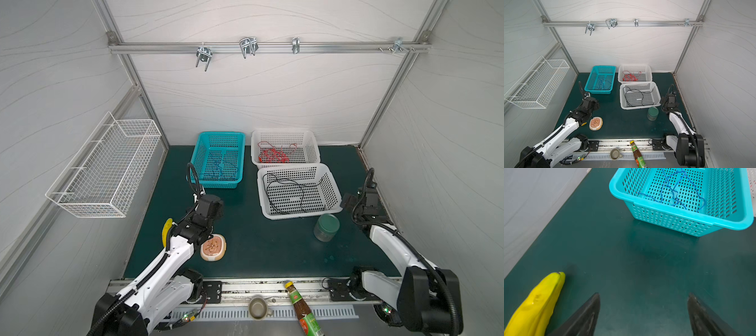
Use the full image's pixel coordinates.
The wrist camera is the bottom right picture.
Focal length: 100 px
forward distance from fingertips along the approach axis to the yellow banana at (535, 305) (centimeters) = 4.3
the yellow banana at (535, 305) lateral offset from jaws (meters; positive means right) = -0.169
